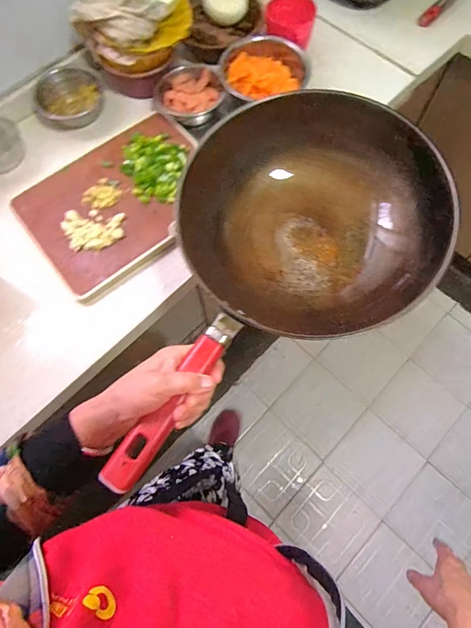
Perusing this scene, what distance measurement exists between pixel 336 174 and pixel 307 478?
111.3 cm

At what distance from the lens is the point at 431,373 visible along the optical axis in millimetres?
1475

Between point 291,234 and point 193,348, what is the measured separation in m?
0.23

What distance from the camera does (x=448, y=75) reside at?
1093 mm

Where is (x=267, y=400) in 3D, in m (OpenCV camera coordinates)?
(0.119, 0.319, 1.460)

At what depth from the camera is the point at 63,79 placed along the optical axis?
0.85 metres

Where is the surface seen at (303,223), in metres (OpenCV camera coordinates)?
(0.096, -0.128, 0.557)

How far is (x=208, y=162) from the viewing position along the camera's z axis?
53.0cm

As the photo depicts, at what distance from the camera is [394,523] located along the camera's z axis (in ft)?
4.23

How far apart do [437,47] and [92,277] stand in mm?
962

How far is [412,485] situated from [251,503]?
0.55 meters

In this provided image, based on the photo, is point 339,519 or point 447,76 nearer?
point 447,76

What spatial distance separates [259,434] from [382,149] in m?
1.12

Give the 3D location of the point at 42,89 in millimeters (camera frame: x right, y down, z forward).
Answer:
(-418, -486, 850)

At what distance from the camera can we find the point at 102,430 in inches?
15.63

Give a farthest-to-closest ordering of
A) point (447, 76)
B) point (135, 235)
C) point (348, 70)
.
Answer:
point (447, 76)
point (348, 70)
point (135, 235)

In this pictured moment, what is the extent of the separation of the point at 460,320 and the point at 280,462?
0.88 m

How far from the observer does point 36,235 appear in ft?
2.46

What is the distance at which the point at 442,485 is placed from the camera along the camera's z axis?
1301mm

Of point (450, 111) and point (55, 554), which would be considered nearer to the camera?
point (55, 554)

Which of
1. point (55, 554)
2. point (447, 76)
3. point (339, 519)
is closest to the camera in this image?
point (55, 554)

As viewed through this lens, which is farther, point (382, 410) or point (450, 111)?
point (382, 410)

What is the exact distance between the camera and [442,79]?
3.644ft
